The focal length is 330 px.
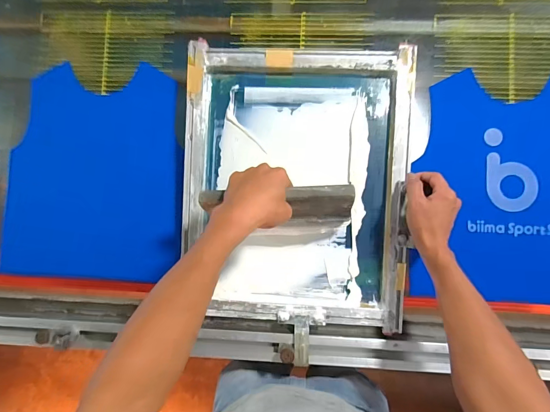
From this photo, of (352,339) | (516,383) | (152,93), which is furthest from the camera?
(152,93)

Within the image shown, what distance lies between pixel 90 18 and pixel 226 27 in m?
0.277

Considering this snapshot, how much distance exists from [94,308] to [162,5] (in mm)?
616

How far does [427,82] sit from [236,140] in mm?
377

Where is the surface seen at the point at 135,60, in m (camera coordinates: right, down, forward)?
(-0.276, -0.288, 0.656)

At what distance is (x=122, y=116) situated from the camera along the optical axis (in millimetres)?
670

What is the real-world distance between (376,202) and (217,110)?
0.338 metres

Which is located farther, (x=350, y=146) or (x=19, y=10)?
(x=19, y=10)

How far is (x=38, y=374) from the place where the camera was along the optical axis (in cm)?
139.5

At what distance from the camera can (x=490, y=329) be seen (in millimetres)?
395

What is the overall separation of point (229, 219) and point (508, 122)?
55.5 centimetres

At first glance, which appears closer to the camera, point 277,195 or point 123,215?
point 277,195

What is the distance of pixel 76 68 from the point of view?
2.178 ft

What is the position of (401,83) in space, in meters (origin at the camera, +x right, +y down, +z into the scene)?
(0.217, -0.210, 0.567)

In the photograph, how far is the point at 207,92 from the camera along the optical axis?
0.612 meters

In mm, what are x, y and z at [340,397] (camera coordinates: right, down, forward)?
(117, 341, 586)

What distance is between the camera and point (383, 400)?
0.681 meters

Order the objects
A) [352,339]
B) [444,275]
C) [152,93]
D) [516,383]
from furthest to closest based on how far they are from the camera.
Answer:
[152,93] > [352,339] > [444,275] > [516,383]

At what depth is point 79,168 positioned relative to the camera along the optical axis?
2.227ft

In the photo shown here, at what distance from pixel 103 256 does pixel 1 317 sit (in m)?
0.203

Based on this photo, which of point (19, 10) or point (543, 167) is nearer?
point (543, 167)

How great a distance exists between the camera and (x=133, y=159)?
26.84 inches

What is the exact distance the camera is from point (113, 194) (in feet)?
2.285
